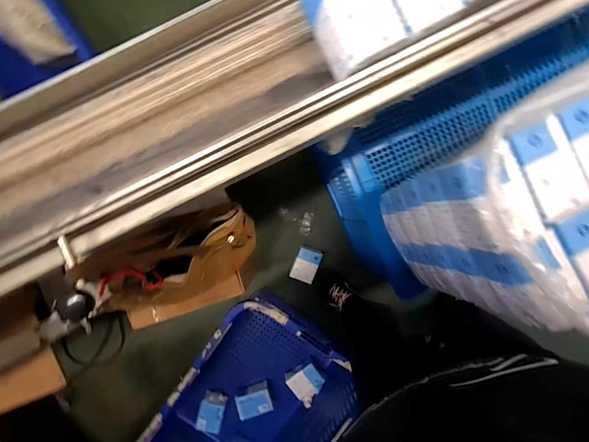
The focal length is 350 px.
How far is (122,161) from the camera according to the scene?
1.470 ft

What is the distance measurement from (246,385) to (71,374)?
2.092 feet

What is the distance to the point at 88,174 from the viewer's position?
1.473 ft

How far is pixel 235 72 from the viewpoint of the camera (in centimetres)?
44.9

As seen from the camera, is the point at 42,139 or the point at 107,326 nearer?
the point at 42,139

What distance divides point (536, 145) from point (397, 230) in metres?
0.391

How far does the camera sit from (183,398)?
49.62 inches

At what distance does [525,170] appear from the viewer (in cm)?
39.8

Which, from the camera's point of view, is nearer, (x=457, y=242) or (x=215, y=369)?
(x=457, y=242)

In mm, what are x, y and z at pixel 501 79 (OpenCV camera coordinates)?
(492, -337, 818)

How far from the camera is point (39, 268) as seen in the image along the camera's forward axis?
0.522 metres

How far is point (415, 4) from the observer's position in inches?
14.27

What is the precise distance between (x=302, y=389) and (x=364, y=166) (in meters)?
0.902

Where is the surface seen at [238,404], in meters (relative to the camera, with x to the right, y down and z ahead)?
(-0.212, 0.694, 1.303)

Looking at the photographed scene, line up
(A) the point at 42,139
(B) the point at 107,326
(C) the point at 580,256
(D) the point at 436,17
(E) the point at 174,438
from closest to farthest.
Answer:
(D) the point at 436,17, (C) the point at 580,256, (A) the point at 42,139, (E) the point at 174,438, (B) the point at 107,326

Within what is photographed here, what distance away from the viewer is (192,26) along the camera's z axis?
0.451m

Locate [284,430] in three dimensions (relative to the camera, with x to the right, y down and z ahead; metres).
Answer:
(-0.036, 0.785, 1.284)

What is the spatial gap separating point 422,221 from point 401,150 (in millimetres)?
289

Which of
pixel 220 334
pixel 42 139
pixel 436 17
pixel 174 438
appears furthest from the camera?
pixel 174 438

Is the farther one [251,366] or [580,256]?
[251,366]

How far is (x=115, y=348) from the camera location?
1340 mm

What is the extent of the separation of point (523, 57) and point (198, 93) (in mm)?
783

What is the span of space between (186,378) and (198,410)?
416 mm
